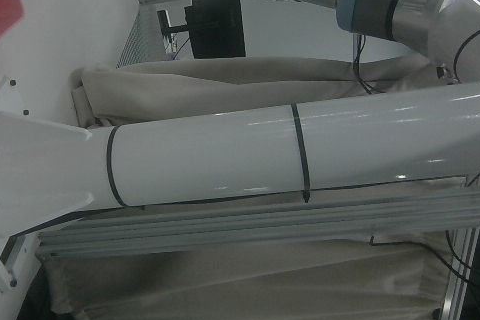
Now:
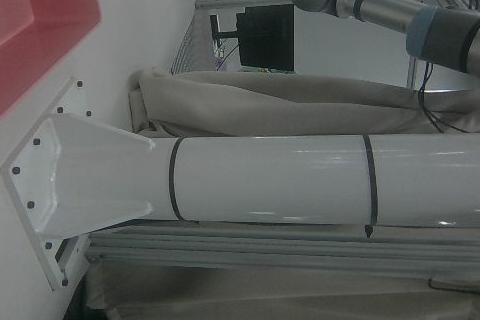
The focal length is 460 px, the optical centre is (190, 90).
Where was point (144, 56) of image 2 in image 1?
[86, 53]
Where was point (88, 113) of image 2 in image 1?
[25, 112]
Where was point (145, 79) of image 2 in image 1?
[87, 75]
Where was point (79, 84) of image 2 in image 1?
[12, 83]
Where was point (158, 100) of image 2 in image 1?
[101, 95]
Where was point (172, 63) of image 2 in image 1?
[118, 59]
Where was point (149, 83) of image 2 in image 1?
[91, 79]
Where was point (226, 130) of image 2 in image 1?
[172, 118]
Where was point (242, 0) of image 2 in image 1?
out of view
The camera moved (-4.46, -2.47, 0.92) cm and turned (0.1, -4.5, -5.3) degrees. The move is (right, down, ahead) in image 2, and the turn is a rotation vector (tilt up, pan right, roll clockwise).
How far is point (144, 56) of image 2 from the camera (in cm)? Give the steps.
In image 1: (86, 53)
Lens distortion: small
Without the rotation = (86, 53) rotated by (-0.1, 4.5, 5.3) degrees = (127, 47)
Shift in x = 127 − 144 = -17 px
Pixels from centre = 127 − 190 = -63 px
Depth = (focal length × move right − pixels from centre × move ahead) / shift = (460 × (-4.46) − (-63) × 0.92) / (-17) = (-2051.6 − (-57.96)) / (-17) = -1993.64 / (-17) = 117.3 cm
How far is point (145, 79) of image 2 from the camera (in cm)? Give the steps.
In image 1: (87, 75)
Lens distortion: small
Without the rotation = (87, 75) rotated by (-0.1, 4.5, 5.3) degrees = (126, 68)
Shift in x = 126 − 145 = -19 px
Pixels from centre = 126 − 190 = -64 px
Depth = (focal length × move right − pixels from centre × move ahead) / shift = (460 × (-4.46) − (-64) × 0.92) / (-19) = (-2051.6 − (-58.88)) / (-19) = -1992.72 / (-19) = 104.9 cm
